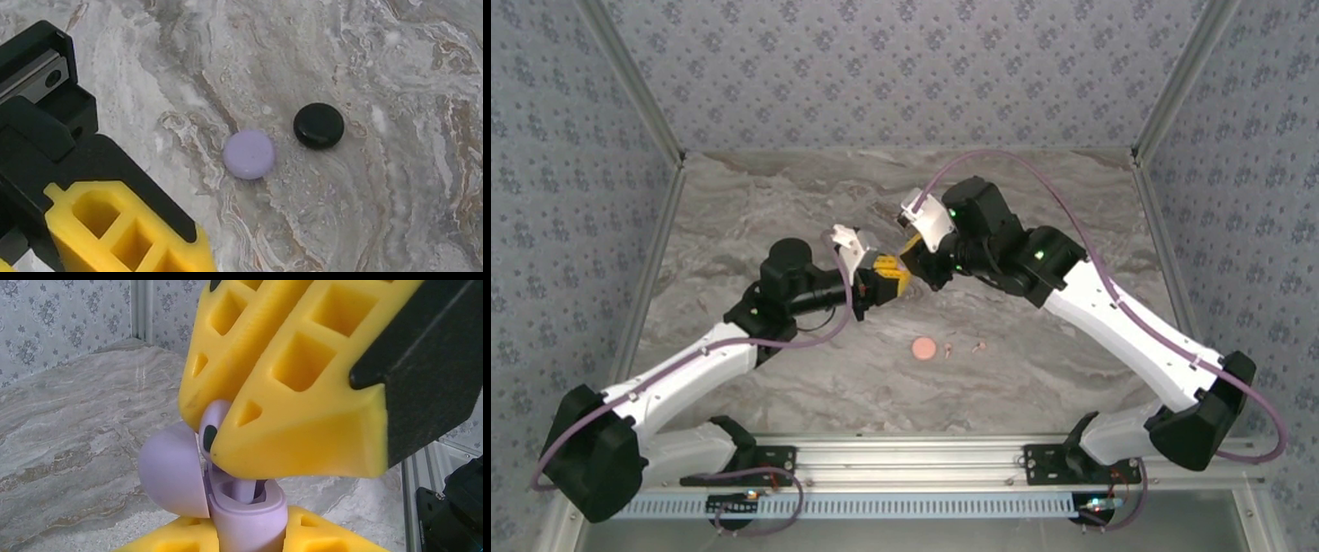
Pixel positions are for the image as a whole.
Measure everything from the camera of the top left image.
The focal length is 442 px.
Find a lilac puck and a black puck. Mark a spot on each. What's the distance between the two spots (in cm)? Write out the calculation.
Lilac puck: at (248, 152), depth ≈ 41.8 cm
Black puck: at (318, 125), depth ≈ 42.7 cm
Difference across the image ≈ 7.3 cm
Depth difference = 42.7 - 41.8 = 0.9 cm
Total distance = sqrt(difference across the image^2 + depth difference^2) = sqrt(7.3^2 + 0.9^2) = 7.4 cm
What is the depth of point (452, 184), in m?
0.42
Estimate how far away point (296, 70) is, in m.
0.48
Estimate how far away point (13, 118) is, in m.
0.11
